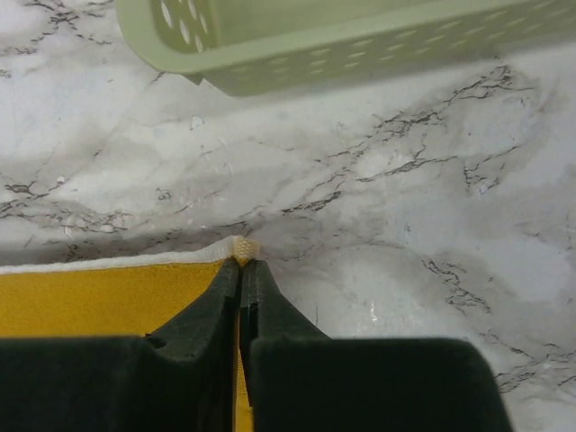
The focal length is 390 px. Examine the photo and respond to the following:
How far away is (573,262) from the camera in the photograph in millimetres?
197

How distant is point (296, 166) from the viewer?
0.643 feet

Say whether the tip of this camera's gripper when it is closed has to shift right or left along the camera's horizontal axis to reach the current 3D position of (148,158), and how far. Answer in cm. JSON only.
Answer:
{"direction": "left", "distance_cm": 5.6}

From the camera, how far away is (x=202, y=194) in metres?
0.199

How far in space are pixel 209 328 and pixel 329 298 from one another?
128 millimetres

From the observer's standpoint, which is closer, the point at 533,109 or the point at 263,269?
the point at 263,269

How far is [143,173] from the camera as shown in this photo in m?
0.199

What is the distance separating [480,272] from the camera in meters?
0.199

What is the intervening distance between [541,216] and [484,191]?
0.098ft

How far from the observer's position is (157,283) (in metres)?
0.195

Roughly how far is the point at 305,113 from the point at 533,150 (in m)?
0.110

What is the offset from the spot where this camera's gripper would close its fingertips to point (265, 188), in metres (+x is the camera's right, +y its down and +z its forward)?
(0.004, -0.033, 0.049)

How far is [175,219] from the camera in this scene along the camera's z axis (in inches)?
7.89

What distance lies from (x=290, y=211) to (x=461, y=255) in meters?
0.087

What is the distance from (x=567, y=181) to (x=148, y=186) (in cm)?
20.6

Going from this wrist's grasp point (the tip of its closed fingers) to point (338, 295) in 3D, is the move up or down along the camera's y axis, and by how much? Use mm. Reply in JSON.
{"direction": "down", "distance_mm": 22}

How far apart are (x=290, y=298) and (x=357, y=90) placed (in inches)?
4.30

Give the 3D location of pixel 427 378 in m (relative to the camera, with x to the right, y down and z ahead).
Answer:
(0.011, 0.013, 0.033)

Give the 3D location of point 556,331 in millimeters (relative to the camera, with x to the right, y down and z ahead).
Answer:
(133, 58, 200)

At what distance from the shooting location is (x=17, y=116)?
0.648 feet

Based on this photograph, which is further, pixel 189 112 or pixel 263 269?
pixel 189 112

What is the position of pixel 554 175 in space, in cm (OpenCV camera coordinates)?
(12.7, -2.0, 19.3)

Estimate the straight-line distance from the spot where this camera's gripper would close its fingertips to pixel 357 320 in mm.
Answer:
83

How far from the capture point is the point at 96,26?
0.630ft

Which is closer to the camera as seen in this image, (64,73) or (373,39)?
(373,39)
